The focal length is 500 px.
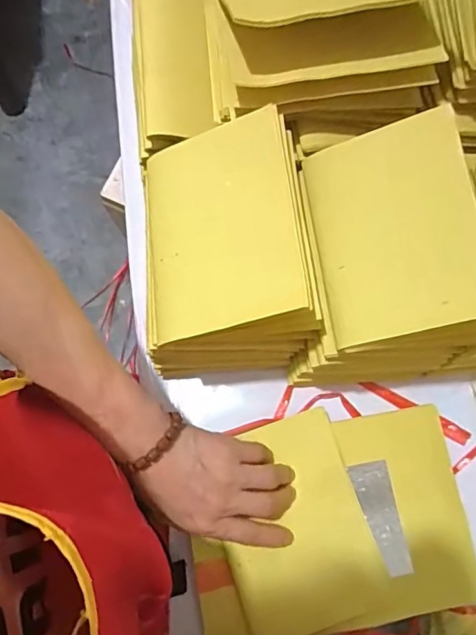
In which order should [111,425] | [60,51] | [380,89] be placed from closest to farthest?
[111,425] < [380,89] < [60,51]

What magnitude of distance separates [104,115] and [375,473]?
1463 millimetres

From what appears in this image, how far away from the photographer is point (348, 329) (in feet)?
1.134

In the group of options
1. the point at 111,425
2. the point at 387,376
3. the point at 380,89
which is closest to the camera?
the point at 111,425

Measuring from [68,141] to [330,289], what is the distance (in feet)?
4.797

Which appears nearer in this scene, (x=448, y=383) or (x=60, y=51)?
(x=448, y=383)

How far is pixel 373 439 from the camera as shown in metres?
0.432

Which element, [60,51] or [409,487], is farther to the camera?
[60,51]

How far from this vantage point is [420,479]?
0.419m

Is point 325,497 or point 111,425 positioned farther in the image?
point 325,497

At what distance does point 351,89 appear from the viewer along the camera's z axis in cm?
37.8

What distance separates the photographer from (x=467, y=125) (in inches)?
16.56

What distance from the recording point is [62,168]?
156.4 cm

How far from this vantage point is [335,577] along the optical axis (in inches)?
15.09

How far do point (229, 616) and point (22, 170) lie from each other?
1548mm

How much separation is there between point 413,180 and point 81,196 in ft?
4.352

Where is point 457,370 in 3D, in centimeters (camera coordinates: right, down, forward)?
(19.7, 4.8, 44.3)

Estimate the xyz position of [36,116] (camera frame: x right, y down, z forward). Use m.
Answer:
(-0.634, -0.629, 1.599)

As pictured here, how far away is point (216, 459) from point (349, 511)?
0.429 ft

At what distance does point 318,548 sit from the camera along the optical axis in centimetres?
39.0

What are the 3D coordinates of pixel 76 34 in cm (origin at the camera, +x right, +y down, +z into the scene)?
(-53.9, -94.0, 171.0)

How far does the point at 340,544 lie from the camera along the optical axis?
1.284 feet

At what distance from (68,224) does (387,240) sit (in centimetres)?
129.9
